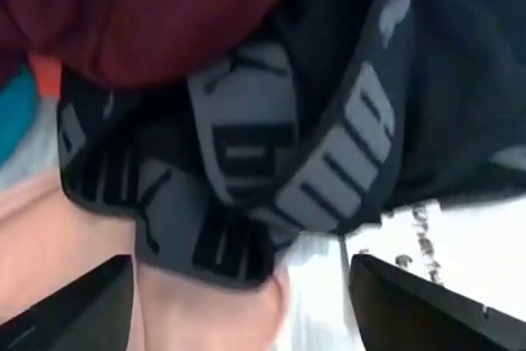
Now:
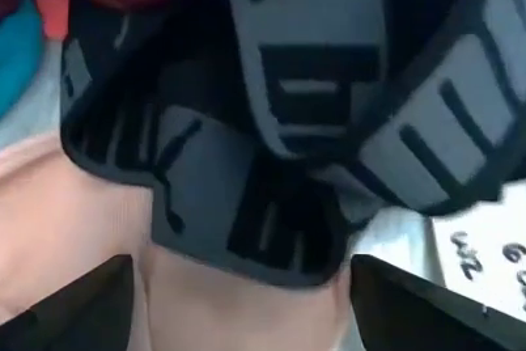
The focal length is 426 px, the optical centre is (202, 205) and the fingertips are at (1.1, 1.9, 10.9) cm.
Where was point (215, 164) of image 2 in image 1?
[183, 203]
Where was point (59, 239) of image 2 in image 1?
[58, 261]
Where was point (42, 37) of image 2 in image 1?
[36, 95]
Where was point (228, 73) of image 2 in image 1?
[191, 138]
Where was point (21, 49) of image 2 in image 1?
[20, 106]
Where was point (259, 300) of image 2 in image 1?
[216, 302]
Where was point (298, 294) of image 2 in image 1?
[244, 297]
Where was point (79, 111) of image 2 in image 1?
[76, 163]
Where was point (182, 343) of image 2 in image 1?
[159, 340]
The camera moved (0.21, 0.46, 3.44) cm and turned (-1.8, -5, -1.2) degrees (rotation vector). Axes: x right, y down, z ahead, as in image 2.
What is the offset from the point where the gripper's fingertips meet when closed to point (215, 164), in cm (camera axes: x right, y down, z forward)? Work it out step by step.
Same point in image 1: (183, 203)
Lens distortion: small
Corrected for the turn = (183, 203) rotated by (1.8, 5, 1.2) degrees = (220, 190)
Parallax in y = 190 − 164 = 26 px
Pixels from centre = 190 − 205 = -15 px
Depth = (focal length × move down − pixels from centre × move ahead) / parallax = (426 × 0.46 − (-15) × 3.44) / 26 = (195.96 − (-51.6)) / 26 = 247.56 / 26 = 9.5 cm
Right of the camera = (x − centre x) × depth / focal length = (215 − 202) × 9.5 / 426 = 0.3 cm
Down from the camera = (y − centre y) × depth / focal length = (164 − 205) × 9.5 / 426 = -0.9 cm
Offset = (right, down, depth) − fingertips = (0.3, -0.9, 9.5) − (1.1, 1.9, 10.9) = (-0.8, -2.8, -1.4) cm
Between the fingers? no
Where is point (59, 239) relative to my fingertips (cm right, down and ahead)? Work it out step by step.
Same point in image 1: (58, 261)
Lens distortion: small
Corrected for the turn = (58, 261) rotated by (1.8, 5, 1.2) degrees = (98, 244)
Parallax in x = 98 − 59 = 39 px
Pixels from centre = 98 − 202 = -104 px
Depth = (focal length × move right − pixels from centre × move ahead) / parallax = (426 × 0.21 − (-104) × 3.44) / 39 = (89.46 − (-357.76)) / 39 = 447.22 / 39 = 11.5 cm
Right of the camera = (x − centre x) × depth / focal length = (59 − 202) × 11.5 / 426 = -3.9 cm
Down from the camera = (y − centre y) × depth / focal length = (239 − 205) × 11.5 / 426 = 0.9 cm
Offset = (right, down, depth) − fingertips = (-3.9, 0.9, 11.5) − (1.1, 1.9, 10.9) = (-5.0, -1.0, 0.6) cm
Between the fingers? maybe
